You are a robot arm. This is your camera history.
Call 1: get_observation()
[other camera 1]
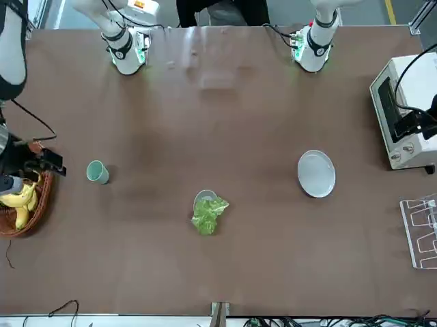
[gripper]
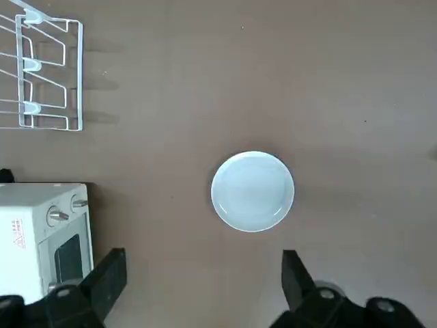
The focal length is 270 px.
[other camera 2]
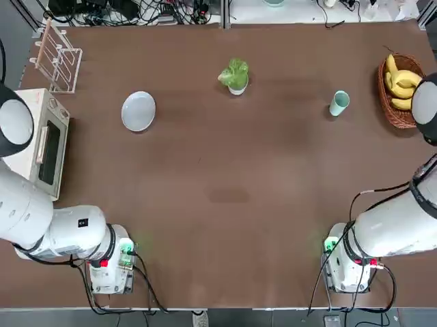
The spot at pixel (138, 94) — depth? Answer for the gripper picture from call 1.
57.7 cm.
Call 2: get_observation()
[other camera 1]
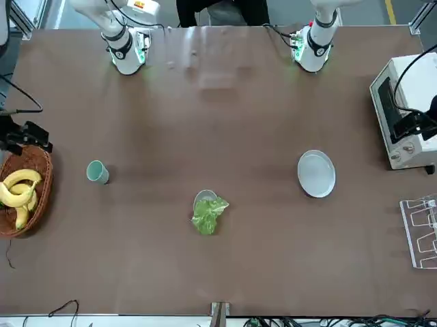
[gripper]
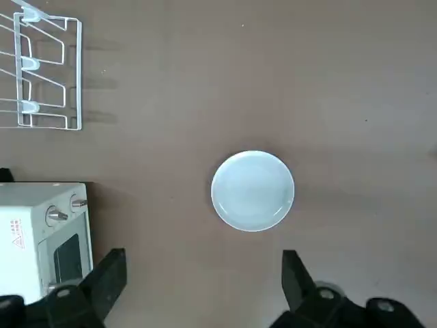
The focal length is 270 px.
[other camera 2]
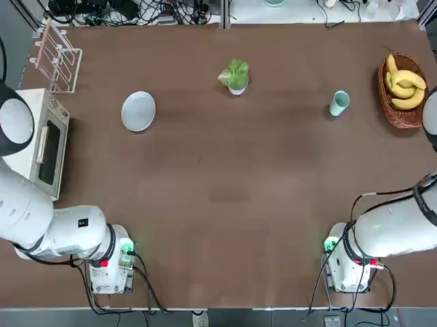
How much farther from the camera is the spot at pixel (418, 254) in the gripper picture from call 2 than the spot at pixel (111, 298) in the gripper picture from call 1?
50.9 cm.
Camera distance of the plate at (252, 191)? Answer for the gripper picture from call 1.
60.0 cm.
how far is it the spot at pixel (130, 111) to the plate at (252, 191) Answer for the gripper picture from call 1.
32.7 cm.
